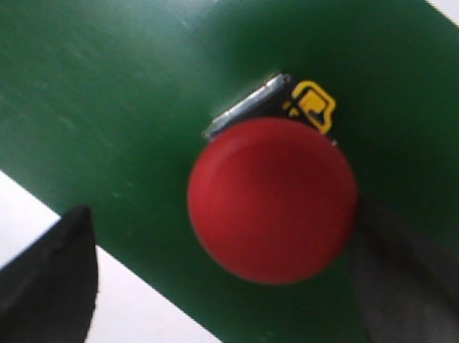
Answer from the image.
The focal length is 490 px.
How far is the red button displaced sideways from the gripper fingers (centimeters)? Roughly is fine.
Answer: right by 1
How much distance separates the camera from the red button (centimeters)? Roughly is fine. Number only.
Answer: 11
